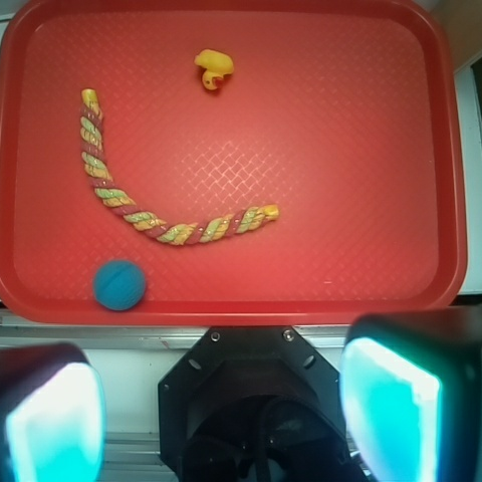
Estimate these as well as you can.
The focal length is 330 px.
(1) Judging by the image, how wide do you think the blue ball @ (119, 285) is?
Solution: 3.9 centimetres
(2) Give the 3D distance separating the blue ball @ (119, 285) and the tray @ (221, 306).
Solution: 8.3 centimetres
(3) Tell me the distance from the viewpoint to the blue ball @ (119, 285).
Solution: 24.5 centimetres
